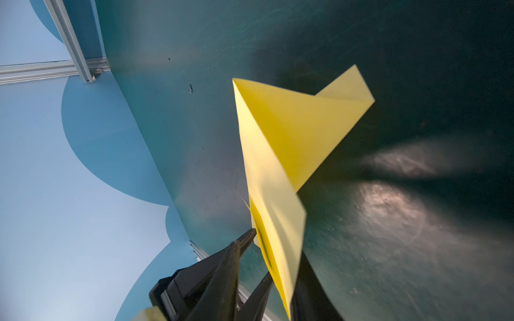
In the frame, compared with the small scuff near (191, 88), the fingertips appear lower.
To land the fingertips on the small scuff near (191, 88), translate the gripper 7.4 cm to the left, 5.2 cm up and 15.5 cm forward.
